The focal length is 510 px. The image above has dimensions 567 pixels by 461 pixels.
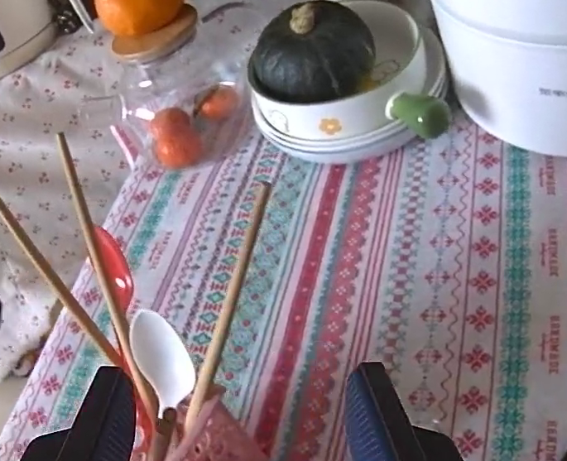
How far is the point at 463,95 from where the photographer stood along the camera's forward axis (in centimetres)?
47.8

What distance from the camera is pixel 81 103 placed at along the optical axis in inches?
27.61

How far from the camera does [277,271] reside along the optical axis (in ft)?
1.51

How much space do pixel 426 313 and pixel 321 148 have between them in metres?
0.17

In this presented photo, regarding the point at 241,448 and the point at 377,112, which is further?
the point at 377,112

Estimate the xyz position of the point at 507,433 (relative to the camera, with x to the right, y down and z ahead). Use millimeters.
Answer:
(134, 120, 325)

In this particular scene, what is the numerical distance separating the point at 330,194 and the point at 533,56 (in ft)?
0.66

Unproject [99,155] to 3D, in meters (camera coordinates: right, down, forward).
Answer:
(-0.238, -0.098, 0.752)

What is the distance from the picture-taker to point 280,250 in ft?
1.55

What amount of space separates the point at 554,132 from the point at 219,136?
32.3cm

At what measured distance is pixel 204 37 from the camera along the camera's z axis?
530 mm

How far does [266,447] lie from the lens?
36.6 cm

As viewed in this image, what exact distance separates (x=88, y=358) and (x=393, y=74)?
34.1cm

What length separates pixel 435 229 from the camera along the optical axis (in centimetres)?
44.1

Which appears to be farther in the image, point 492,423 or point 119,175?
point 119,175

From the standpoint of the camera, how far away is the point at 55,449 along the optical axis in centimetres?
8.9

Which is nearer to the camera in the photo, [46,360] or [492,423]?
[492,423]
